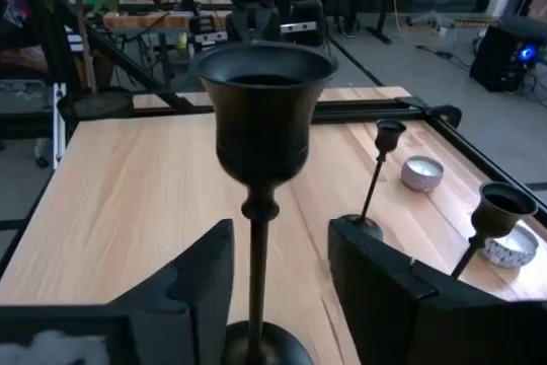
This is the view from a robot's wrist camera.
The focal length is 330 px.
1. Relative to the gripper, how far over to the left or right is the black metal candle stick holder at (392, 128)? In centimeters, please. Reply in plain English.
The lateral shift required before the jaws line up with the black metal candle stick holder at (392, 128) is 13.6 centimeters to the right.
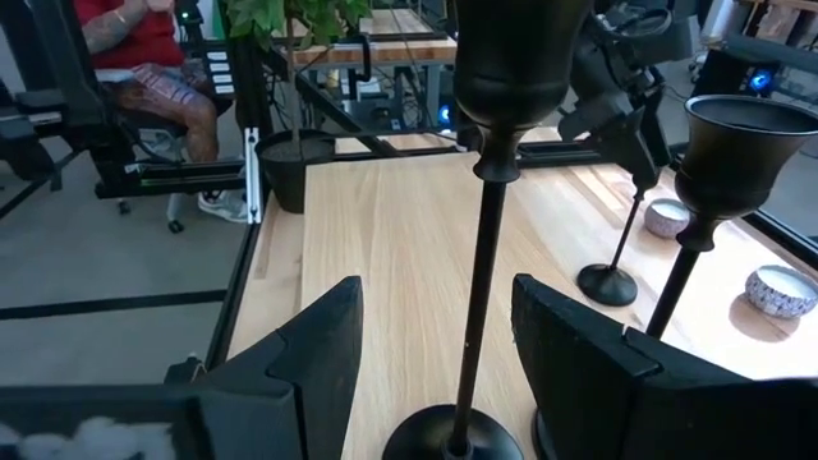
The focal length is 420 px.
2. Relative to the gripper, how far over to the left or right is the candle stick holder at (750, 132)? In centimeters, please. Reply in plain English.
The lateral shift required before the jaws line up with the candle stick holder at (750, 132) is 8.0 centimeters to the right.
